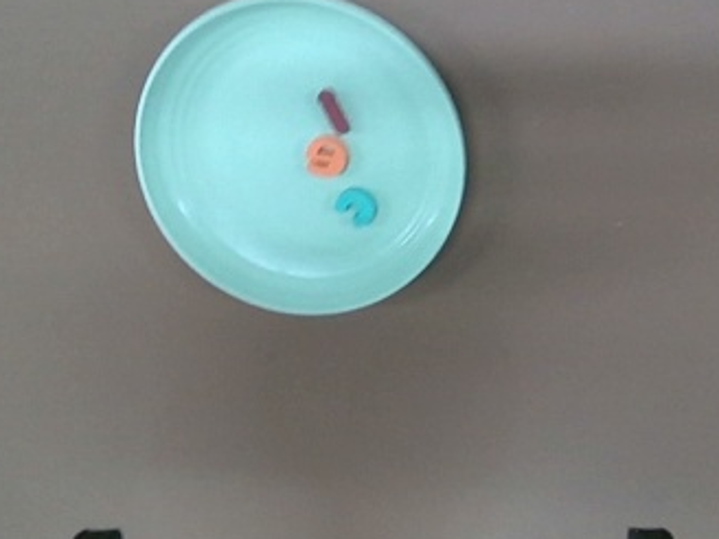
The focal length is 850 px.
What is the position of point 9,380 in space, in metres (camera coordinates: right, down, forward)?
(-0.248, 0.078, 0.631)

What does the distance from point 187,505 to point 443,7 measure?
1.337 feet

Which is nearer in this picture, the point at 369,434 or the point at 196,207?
the point at 196,207

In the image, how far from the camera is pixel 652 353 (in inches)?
21.33

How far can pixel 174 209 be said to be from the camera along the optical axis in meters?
0.533

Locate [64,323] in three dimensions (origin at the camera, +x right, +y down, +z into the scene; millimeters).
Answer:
(-201, 36, 604)

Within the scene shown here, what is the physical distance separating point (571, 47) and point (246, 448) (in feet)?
1.171

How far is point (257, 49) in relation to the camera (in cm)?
49.8

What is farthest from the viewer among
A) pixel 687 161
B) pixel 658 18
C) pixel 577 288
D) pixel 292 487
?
pixel 292 487

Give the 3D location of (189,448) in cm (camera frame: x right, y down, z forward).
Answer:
(-12.1, 12.8, 63.1)

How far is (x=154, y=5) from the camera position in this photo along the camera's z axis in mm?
504

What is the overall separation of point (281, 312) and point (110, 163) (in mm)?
145

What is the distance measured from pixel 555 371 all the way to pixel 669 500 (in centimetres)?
13.0

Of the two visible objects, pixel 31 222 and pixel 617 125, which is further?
pixel 31 222

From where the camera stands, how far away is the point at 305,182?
20.76 inches

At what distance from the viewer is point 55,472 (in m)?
0.658

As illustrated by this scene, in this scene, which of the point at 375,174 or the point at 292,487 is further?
the point at 292,487

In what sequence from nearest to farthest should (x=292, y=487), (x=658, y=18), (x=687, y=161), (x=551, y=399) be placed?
(x=658, y=18)
(x=687, y=161)
(x=551, y=399)
(x=292, y=487)

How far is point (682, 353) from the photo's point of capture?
539 mm

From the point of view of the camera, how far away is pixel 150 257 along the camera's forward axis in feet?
1.880

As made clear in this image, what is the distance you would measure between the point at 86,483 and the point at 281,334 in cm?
20.5

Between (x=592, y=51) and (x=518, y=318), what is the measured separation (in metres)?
0.177

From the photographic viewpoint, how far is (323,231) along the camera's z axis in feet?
1.761
